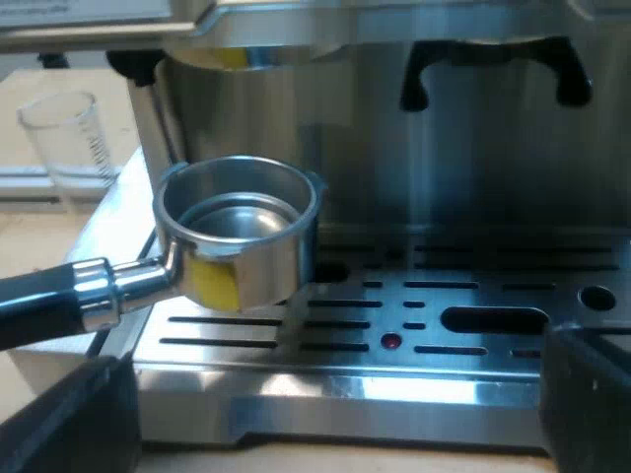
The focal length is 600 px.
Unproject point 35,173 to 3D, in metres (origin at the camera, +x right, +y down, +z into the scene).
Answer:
(-0.252, -0.064, 0.531)

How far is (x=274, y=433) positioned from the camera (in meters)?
0.327

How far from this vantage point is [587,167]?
0.349m

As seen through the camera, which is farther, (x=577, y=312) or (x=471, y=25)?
(x=577, y=312)

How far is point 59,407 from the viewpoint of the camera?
8.2cm

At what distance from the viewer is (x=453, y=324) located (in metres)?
0.333

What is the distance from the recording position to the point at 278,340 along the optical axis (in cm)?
32.9

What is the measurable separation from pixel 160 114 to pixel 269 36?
16.4 cm

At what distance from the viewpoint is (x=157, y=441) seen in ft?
1.118

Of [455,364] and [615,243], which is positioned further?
[615,243]

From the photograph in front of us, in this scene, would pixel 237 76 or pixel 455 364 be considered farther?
pixel 237 76

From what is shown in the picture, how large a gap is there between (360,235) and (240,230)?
15.8 centimetres

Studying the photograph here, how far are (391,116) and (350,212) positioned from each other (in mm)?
71

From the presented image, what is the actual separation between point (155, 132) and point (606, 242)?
27.8 centimetres

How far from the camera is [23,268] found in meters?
0.481

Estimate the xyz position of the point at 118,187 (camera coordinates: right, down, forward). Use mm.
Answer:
(-157, -46, 463)

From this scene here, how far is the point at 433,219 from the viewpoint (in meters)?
0.385
